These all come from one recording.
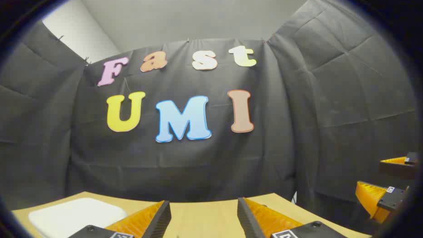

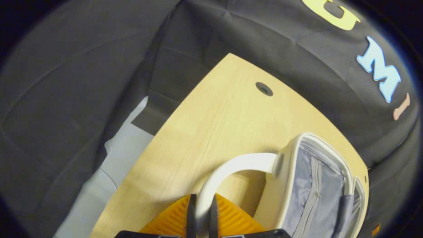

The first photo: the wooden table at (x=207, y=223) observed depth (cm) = 43.5
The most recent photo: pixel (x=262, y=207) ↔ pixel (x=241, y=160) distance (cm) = 8.1
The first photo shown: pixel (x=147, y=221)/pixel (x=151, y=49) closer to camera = pixel (x=147, y=221)
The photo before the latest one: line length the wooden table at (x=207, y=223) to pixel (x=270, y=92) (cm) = 91.3
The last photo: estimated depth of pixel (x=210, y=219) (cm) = 8.6
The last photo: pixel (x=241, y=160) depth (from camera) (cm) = 17.0
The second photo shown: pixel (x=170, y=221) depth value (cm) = 7.9
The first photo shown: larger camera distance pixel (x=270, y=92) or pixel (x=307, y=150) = pixel (x=270, y=92)
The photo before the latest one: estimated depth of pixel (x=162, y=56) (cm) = 105.9
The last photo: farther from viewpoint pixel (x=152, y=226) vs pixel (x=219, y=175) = pixel (x=219, y=175)
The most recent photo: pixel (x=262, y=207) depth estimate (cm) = 15.0
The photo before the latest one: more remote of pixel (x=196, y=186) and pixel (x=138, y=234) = pixel (x=196, y=186)
